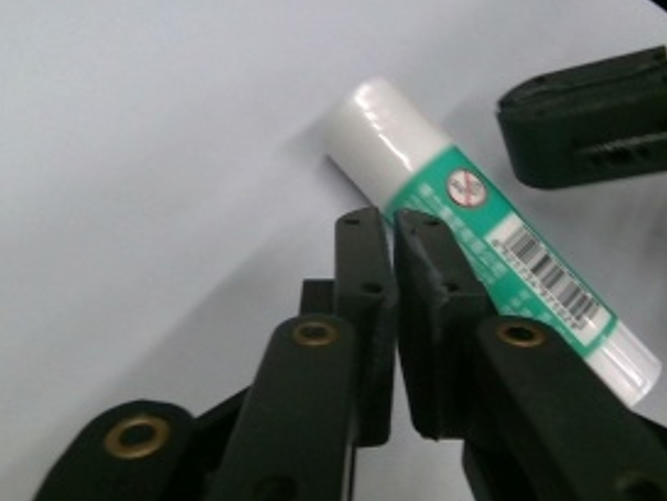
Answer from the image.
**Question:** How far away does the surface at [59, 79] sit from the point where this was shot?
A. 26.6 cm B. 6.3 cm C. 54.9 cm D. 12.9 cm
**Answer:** D.

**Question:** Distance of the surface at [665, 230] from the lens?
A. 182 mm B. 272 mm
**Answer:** A.

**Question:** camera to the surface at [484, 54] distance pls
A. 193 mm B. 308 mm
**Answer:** A.

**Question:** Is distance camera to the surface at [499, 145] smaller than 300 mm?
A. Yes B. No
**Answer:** A.

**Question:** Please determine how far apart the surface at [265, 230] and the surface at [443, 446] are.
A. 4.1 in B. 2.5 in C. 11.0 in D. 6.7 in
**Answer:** B.

